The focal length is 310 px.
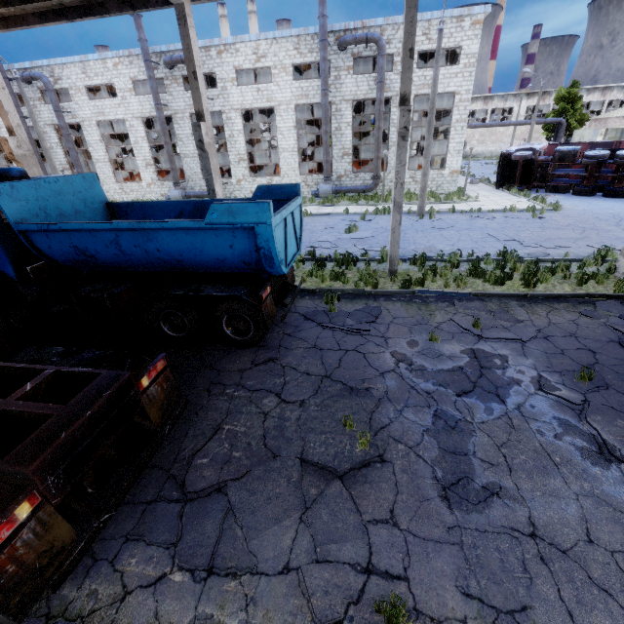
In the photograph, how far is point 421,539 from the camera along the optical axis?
3.65 m

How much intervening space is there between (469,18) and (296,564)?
29876 mm

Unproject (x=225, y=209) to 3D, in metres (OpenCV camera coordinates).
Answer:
(-1.57, -1.87, 5.67)

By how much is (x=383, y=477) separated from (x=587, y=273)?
9293 mm

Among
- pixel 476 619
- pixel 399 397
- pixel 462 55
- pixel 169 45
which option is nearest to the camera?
pixel 476 619

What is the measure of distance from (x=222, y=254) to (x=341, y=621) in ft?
19.0

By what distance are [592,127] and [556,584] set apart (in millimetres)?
51464

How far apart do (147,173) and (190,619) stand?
33.5 m

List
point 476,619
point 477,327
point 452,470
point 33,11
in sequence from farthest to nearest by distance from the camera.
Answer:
point 33,11
point 477,327
point 452,470
point 476,619

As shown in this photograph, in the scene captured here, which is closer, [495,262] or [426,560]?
[426,560]

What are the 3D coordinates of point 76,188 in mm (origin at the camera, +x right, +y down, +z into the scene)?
(-6114, -3203, 8102)

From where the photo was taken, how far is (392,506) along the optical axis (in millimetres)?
3996

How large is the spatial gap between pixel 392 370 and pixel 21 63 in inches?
1547

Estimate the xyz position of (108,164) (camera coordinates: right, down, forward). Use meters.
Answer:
(-19.02, -13.82, 29.19)

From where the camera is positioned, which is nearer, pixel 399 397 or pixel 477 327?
pixel 399 397

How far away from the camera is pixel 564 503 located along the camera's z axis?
3918mm

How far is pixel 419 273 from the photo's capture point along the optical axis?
35.4 feet

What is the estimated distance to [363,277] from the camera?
1038 cm

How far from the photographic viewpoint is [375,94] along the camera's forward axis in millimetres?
23281

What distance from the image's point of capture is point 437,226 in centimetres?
1627

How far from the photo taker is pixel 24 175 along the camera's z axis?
7.79 m

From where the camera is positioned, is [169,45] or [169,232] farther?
[169,45]

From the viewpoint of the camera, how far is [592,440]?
15.4ft
